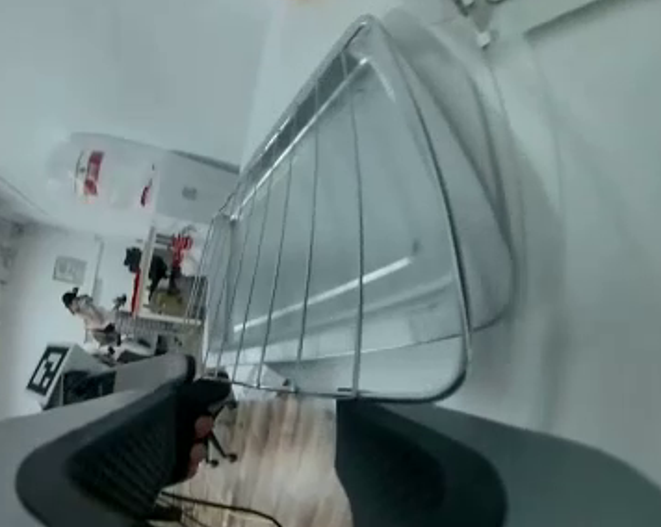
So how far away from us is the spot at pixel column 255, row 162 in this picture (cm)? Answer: Around 28.1 centimeters
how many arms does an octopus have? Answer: An octopus has eight arms.
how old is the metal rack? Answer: Can't tell its age from a photo.
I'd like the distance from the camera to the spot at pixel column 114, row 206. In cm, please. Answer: Around 94.3 centimeters
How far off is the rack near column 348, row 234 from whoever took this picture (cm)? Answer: Around 18.0 centimeters
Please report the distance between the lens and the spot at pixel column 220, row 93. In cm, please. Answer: Around 65.5 centimeters
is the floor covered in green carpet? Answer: No, it's a light wood-look floor.
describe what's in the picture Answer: A gripper with dark jaws is at a metal wire rack by a pale surface, with a cluttered room and a wood-look floor in the background.
